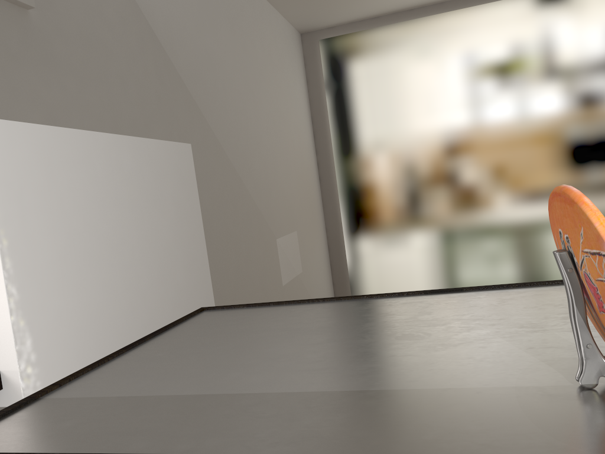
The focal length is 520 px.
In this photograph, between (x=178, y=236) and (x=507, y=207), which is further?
(x=507, y=207)

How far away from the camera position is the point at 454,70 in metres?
4.16

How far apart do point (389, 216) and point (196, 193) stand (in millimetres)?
2409

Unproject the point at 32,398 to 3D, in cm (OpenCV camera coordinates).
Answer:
(-35, 22, 67)

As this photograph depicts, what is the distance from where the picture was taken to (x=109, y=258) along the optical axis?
1.68 m

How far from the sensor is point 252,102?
3141mm

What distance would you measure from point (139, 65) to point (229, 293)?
1.11m

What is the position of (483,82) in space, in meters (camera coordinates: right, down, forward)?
(1.42, -1.13, 4.12)

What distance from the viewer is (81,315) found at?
153 centimetres

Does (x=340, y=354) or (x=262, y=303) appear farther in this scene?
(x=262, y=303)

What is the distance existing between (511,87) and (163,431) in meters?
4.16

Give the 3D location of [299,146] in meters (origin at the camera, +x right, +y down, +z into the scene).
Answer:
(-0.02, -0.62, 4.06)

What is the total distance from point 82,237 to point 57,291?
19 centimetres

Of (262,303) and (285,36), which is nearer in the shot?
(262,303)

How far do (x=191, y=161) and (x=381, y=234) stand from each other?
2449 mm

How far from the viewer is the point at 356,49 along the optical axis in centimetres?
435

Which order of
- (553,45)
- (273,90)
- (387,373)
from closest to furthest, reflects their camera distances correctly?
(387,373) → (273,90) → (553,45)

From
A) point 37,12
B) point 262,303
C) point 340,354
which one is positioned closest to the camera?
point 340,354

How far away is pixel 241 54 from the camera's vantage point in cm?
305

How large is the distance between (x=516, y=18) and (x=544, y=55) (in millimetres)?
356

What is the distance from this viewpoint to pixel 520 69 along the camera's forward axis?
4035 mm

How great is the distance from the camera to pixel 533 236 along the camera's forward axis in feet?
13.5

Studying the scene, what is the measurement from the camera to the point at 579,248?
0.46 m
